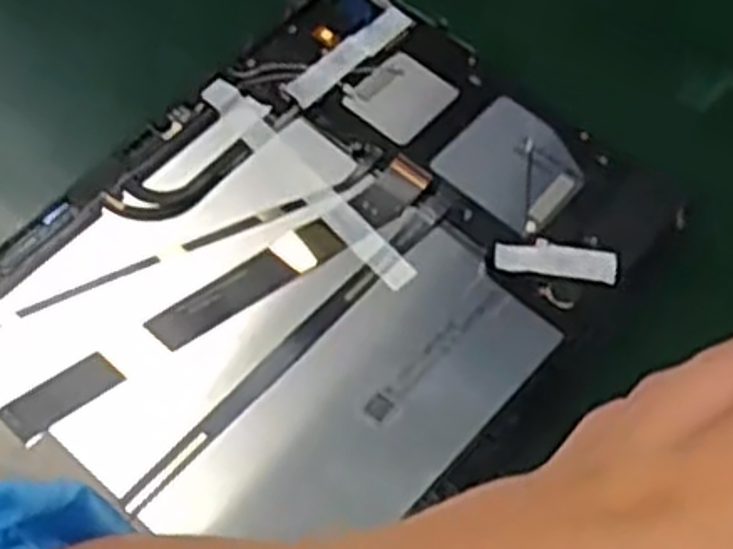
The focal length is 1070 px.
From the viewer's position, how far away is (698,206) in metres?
0.349

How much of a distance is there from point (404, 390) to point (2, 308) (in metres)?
0.120

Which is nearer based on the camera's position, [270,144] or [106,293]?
[106,293]

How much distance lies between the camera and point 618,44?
0.398 metres

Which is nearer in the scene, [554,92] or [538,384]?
[538,384]

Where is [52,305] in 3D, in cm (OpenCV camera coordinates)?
(-9.2, 0.9, 30.7)

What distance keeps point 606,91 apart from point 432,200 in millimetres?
83

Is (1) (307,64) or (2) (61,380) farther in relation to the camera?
(1) (307,64)

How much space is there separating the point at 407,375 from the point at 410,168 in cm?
7.1

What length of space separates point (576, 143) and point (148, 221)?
141 millimetres

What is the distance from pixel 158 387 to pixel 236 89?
10.8 centimetres

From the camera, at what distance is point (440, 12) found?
1.259 ft

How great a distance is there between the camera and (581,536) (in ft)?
0.652

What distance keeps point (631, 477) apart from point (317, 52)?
0.204 metres

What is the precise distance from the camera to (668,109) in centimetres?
37.8

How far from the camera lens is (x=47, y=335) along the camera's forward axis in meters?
0.303

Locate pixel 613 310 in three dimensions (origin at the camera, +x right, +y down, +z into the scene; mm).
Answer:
(72, 11, 325)

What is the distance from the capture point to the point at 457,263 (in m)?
0.331

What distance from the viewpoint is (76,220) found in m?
0.322

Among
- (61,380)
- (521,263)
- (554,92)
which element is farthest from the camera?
(554,92)

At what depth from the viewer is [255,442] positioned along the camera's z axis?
29.4 centimetres

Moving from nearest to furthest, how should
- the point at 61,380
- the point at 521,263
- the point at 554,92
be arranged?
the point at 61,380 → the point at 521,263 → the point at 554,92

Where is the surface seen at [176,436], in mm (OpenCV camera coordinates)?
(-53, 45, 294)
